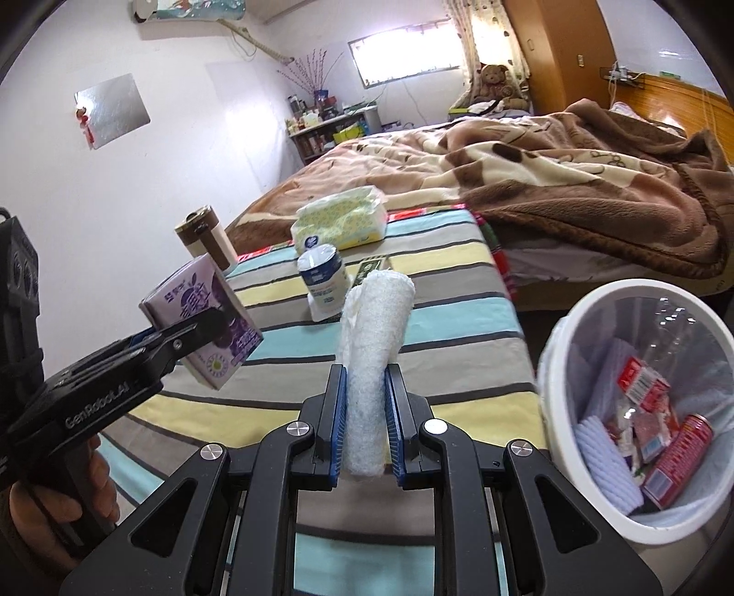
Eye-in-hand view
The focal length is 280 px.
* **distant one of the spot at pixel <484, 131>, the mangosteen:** not visible
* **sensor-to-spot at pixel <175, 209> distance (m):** 1.221
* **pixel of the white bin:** <564, 330>
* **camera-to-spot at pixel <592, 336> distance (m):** 0.208
